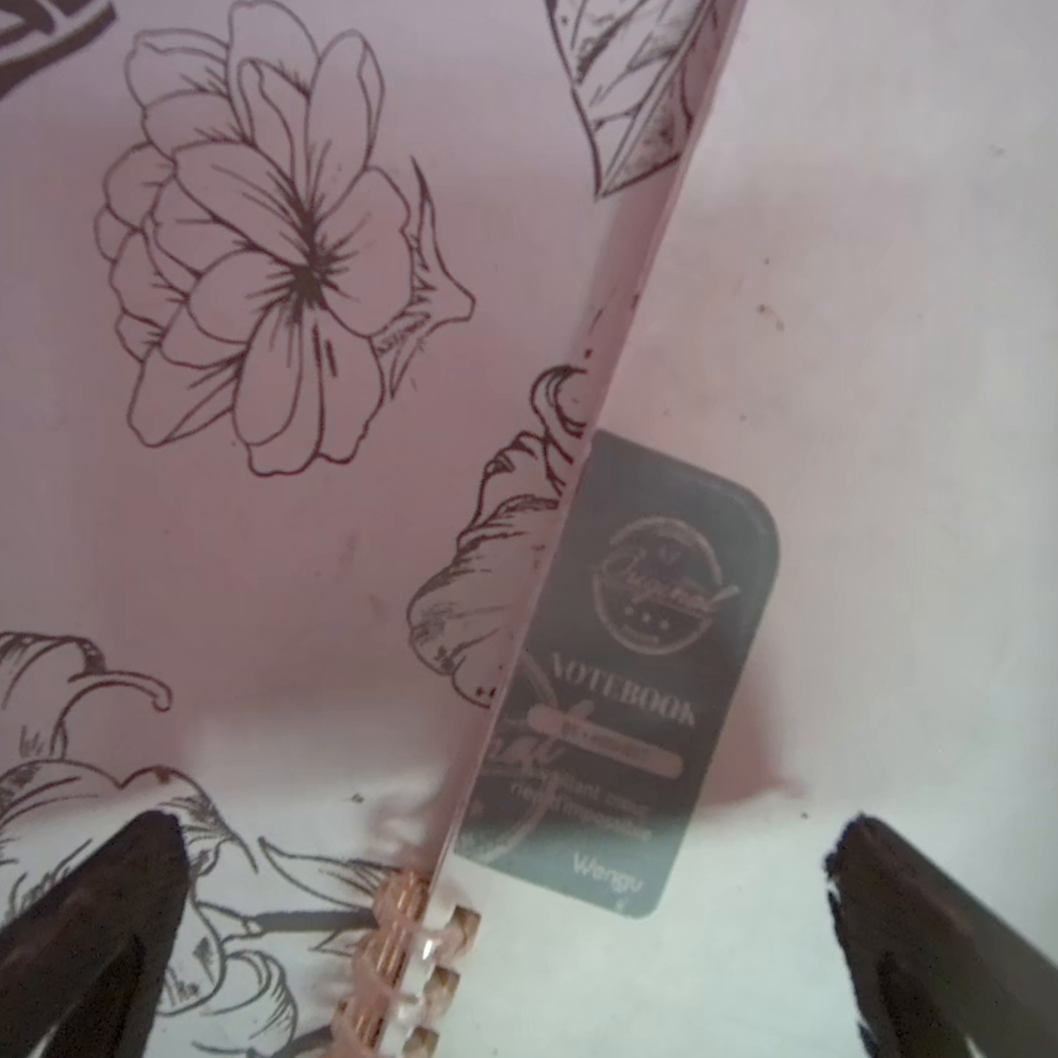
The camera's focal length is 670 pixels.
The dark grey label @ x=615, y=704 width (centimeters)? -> 3.4
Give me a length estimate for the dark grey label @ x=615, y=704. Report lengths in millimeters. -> 65
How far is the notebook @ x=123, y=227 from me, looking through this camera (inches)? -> 3.9
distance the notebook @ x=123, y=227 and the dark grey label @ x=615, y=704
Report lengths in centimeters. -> 9.9
